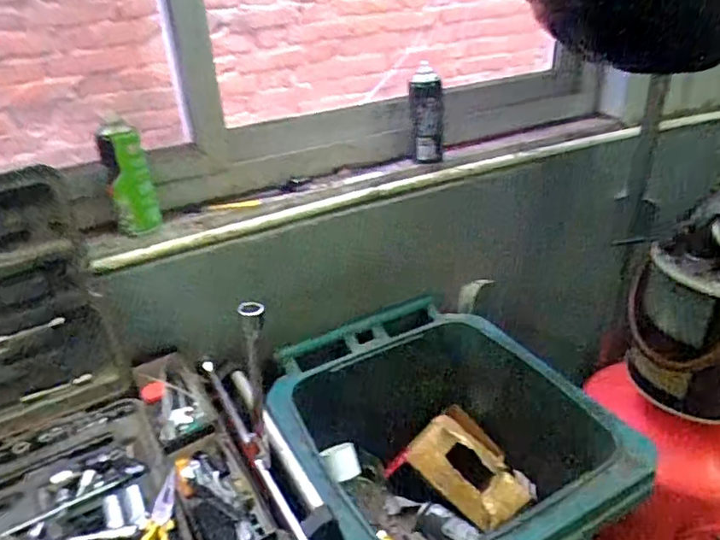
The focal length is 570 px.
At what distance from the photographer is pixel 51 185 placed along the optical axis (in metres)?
0.763

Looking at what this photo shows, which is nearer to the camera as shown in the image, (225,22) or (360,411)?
(360,411)

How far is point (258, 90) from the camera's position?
6.443ft

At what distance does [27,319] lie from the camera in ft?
2.609

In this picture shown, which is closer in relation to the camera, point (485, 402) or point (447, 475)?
point (447, 475)

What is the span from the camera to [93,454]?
755 mm

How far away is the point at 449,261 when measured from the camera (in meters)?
1.304

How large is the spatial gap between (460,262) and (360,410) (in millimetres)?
428

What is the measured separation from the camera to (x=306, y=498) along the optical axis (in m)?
0.756

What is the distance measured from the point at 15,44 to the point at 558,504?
1.620 meters

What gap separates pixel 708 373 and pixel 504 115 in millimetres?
664

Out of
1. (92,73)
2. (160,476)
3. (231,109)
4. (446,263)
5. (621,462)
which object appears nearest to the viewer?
(160,476)

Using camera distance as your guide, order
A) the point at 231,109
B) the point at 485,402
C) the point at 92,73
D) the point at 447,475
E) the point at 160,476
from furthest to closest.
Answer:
the point at 231,109, the point at 92,73, the point at 485,402, the point at 447,475, the point at 160,476

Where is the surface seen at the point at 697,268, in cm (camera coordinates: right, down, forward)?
(55.7, -0.2, 93.3)

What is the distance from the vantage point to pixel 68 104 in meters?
1.589

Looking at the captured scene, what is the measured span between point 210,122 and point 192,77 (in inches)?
3.59

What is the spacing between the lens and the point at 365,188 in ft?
3.426

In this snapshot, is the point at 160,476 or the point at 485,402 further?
the point at 485,402

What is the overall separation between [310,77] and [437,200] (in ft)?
3.540

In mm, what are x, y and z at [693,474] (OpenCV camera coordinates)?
(620, 381, 1053)

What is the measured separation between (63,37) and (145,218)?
892mm

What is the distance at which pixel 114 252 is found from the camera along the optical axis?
0.870 metres

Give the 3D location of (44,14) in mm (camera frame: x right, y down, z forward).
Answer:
(-792, -643, 1420)
